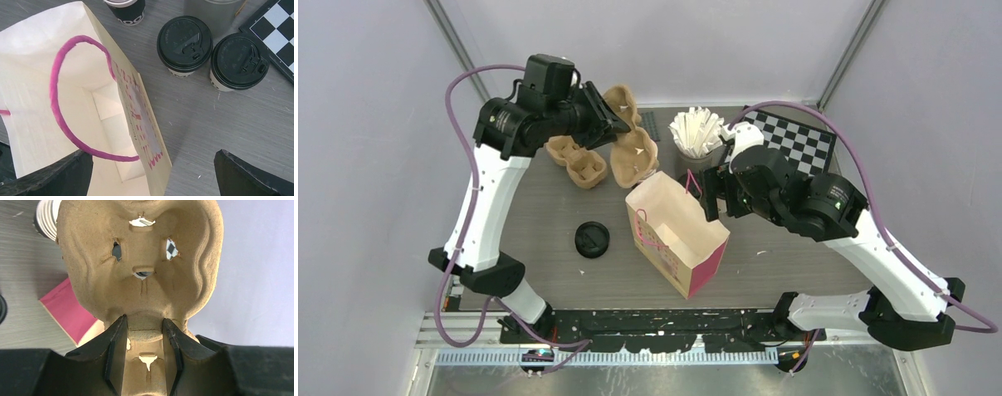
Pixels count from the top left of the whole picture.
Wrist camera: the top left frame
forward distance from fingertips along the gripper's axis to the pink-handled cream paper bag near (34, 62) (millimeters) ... 150
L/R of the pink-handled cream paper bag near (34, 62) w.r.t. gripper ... left
